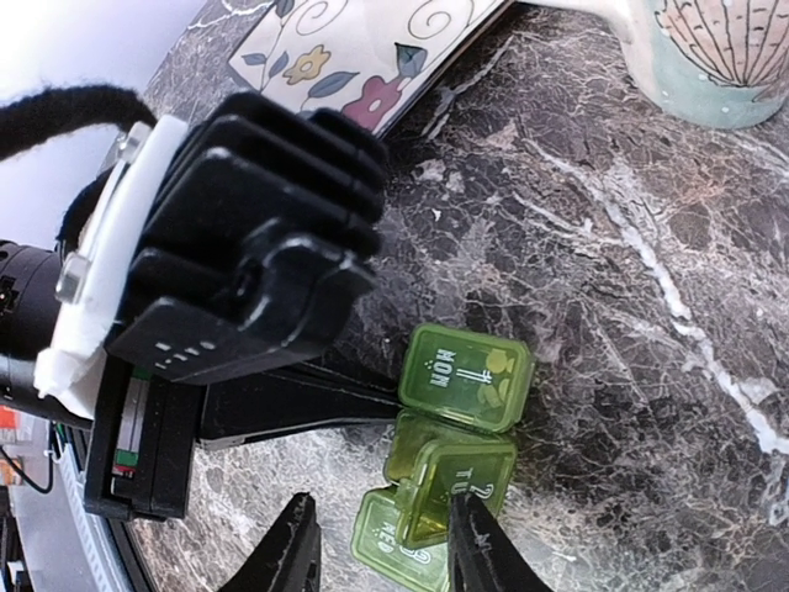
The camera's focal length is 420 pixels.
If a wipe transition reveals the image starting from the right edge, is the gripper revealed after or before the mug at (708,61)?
after
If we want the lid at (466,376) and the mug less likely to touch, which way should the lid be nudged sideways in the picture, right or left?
left
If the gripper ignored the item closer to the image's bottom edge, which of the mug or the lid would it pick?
the mug
